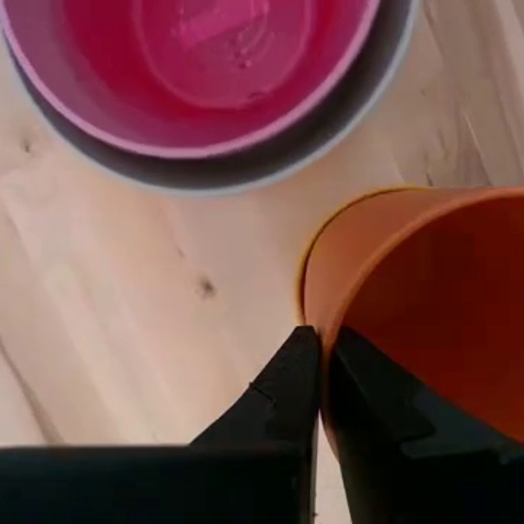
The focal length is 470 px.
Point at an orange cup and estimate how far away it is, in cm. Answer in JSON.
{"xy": [501, 284], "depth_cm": 14.7}
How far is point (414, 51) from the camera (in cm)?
25.6
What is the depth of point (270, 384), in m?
0.074
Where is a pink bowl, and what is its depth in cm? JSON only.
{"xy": [181, 77], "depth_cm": 23.7}
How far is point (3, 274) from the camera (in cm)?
28.9
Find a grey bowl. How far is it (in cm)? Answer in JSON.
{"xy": [210, 176], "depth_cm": 18.6}
